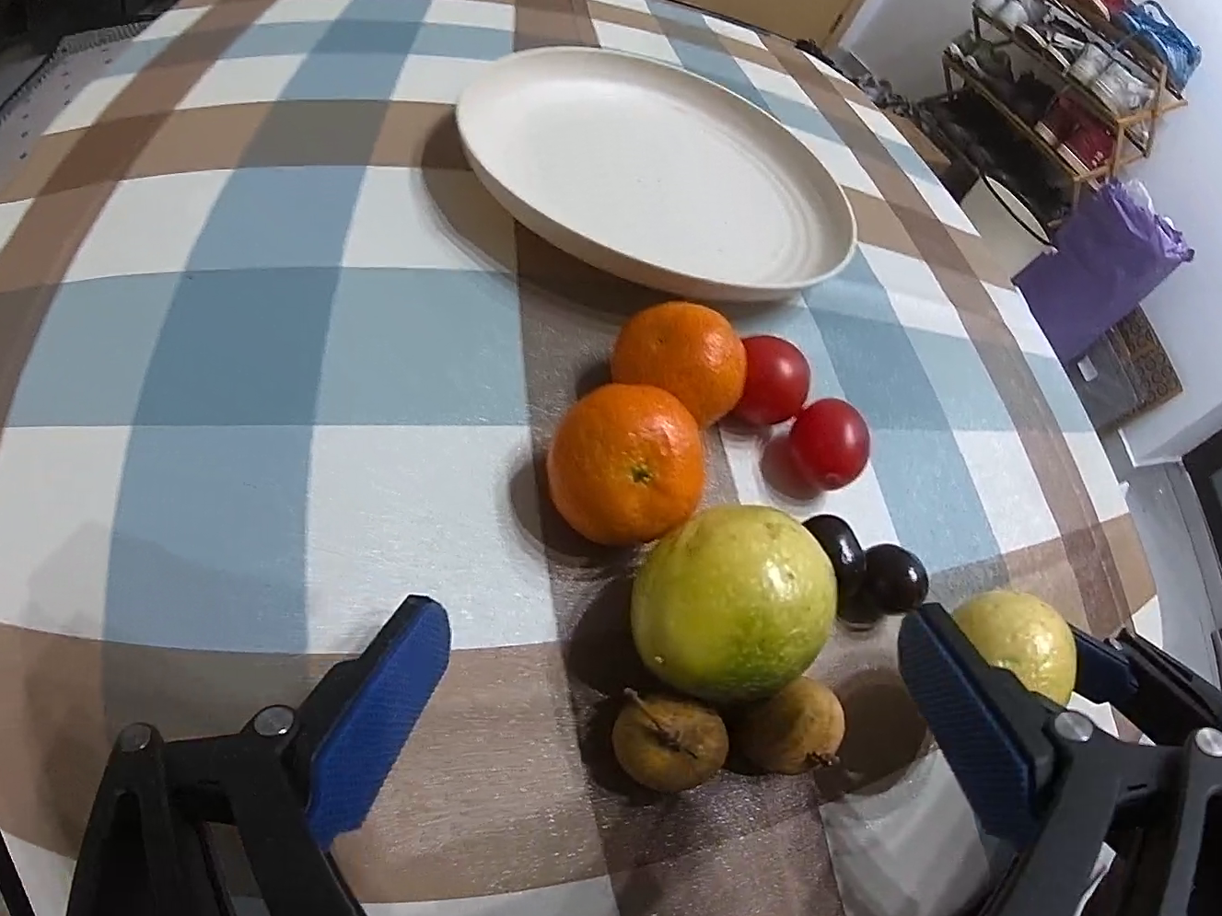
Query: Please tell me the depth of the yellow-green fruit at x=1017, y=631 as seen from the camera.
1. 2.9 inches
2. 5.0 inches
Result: 2
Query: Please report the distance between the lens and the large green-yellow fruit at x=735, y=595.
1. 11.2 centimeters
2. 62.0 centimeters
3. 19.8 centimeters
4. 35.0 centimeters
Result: 1
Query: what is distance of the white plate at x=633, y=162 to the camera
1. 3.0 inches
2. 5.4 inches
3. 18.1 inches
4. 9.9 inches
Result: 4
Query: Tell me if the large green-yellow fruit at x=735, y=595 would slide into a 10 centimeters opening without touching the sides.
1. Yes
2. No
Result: 1
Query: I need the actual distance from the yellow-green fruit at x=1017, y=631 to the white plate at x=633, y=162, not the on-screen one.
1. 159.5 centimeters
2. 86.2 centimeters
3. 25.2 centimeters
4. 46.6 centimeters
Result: 3
